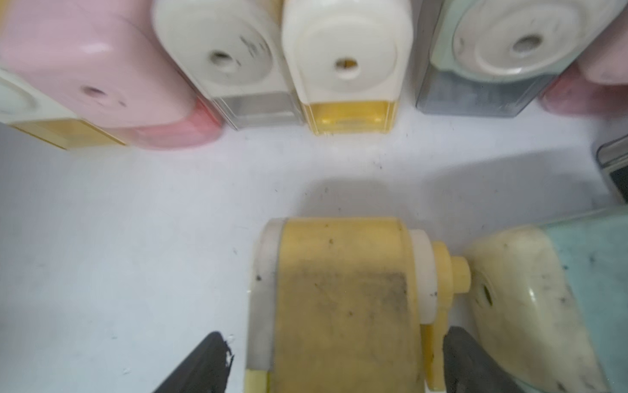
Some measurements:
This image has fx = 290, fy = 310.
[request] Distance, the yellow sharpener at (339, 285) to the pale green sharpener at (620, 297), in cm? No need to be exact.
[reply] The yellow sharpener at (339, 285) and the pale green sharpener at (620, 297) sit about 9 cm from each other.
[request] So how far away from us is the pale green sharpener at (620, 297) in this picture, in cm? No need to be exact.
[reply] In this image, the depth of the pale green sharpener at (620, 297) is roughly 10 cm.
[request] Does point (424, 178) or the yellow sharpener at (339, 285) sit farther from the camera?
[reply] Of point (424, 178) and the yellow sharpener at (339, 285), the one with the larger depth is point (424, 178).
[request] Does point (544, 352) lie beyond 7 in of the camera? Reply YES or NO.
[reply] NO
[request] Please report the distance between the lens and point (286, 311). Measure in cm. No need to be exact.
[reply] The range from the camera to point (286, 311) is 10 cm.
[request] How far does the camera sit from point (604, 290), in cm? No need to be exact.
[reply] Point (604, 290) sits 10 cm from the camera.
